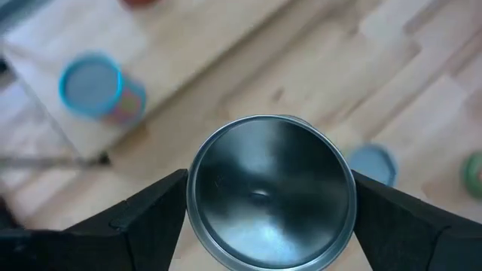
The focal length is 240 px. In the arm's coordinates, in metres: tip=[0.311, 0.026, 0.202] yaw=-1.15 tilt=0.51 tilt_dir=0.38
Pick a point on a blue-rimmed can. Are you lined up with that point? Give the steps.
Blue-rimmed can: pixel (102, 95)
Going straight down, the gripper lands at: (265, 180)
Error right in the image ≈ -0.142 m
Error up in the image ≈ 0.080 m
Image right, in the arm's axes = (cos(yaw), sin(yaw)) = (cos(-1.15), sin(-1.15)) = (0.408, -0.913)
Image up, in the arm's axes = (-sin(yaw), cos(yaw)) = (0.913, 0.408)
Move = error right * image right + error up * image up = -0.142 * (0.408, -0.913) + 0.080 * (0.913, 0.408) = (0.015, 0.162) m
New position = tip + move = (0.311, 0.026) + (0.015, 0.162) = (0.326, 0.188) m
Distance to move = sqrt(0.015^2 + 0.162^2) = 0.163 m
Lined up (within 0.02 m)? 0.163 >= 0.02, so no
